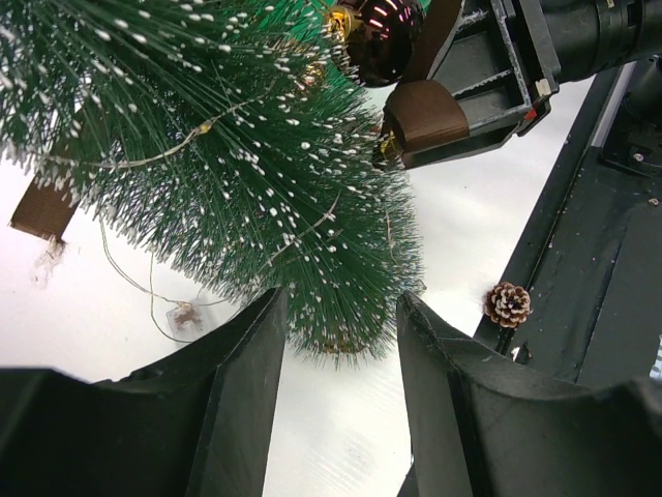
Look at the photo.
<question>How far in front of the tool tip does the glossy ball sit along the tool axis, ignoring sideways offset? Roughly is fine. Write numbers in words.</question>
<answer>Seven centimetres</answer>
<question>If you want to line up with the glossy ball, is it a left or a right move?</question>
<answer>Right</answer>
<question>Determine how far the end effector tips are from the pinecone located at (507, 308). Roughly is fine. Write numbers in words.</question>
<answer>Twenty-seven centimetres</answer>
